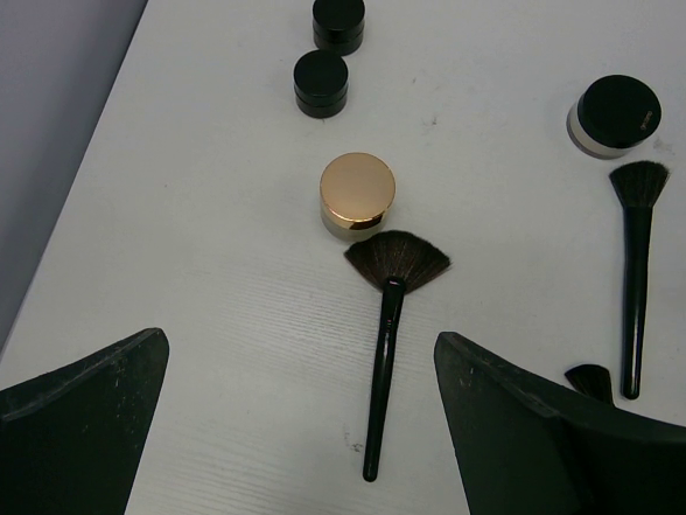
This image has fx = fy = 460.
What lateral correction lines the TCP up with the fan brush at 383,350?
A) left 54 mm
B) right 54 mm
B

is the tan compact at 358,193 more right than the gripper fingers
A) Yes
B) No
A

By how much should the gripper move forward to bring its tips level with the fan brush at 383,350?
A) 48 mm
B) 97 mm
B

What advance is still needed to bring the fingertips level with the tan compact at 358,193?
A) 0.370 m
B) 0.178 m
B

